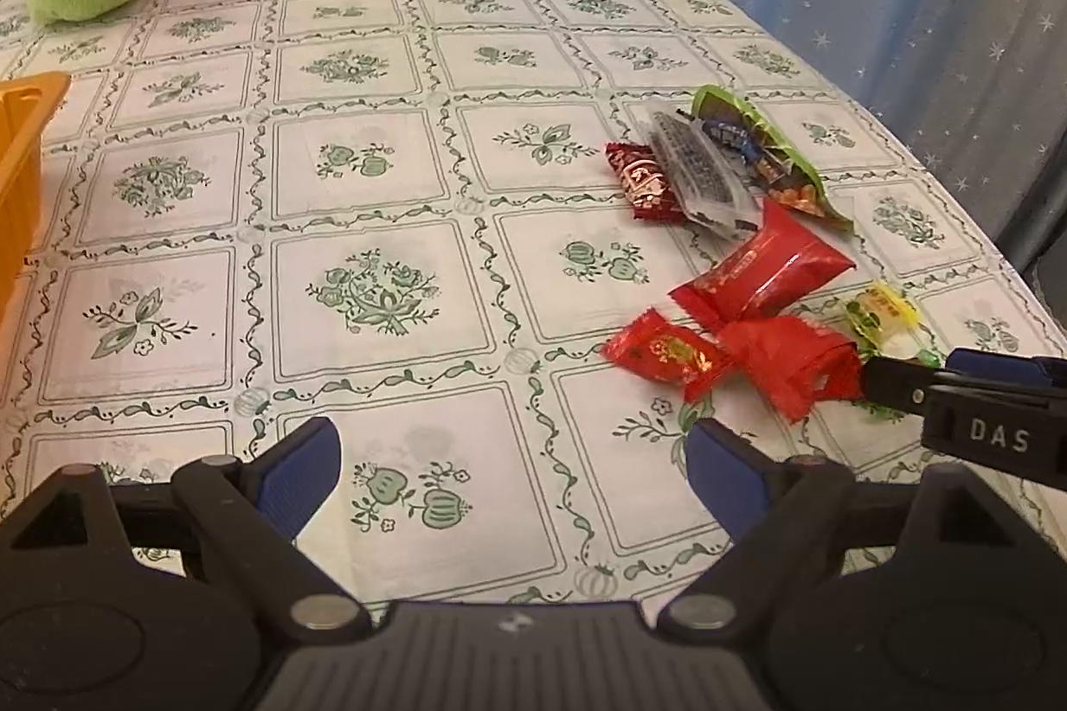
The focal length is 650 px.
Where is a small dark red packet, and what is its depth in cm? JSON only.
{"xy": [654, 349], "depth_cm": 23.8}
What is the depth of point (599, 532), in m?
0.197
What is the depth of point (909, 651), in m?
0.047
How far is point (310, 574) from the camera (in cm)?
6.6
